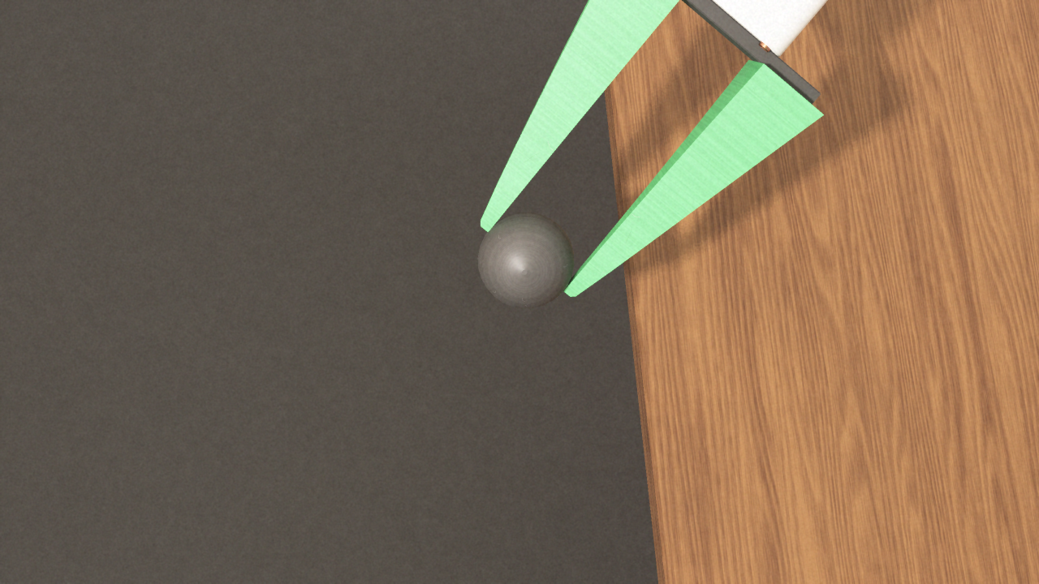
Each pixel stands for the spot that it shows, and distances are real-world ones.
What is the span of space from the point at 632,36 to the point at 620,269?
82.6 centimetres

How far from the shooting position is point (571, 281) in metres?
0.425

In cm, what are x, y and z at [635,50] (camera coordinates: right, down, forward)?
(4.4, -9.2, 39.1)

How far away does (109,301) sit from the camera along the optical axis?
46.96 inches

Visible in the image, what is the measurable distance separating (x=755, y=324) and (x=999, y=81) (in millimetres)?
206

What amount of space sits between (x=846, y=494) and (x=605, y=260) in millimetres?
222

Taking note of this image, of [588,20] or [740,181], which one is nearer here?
[588,20]

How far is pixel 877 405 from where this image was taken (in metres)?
0.556

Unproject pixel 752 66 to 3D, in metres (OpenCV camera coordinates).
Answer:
(0.091, -0.087, 0.401)

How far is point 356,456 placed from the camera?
3.809 feet

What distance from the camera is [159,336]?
118.5cm

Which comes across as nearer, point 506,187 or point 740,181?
point 506,187

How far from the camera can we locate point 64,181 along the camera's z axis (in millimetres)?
1221

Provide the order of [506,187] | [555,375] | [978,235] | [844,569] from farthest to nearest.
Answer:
[555,375], [978,235], [844,569], [506,187]

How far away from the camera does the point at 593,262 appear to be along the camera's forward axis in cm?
42.2

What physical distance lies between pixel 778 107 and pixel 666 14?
0.056 m

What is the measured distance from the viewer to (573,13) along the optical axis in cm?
127.5
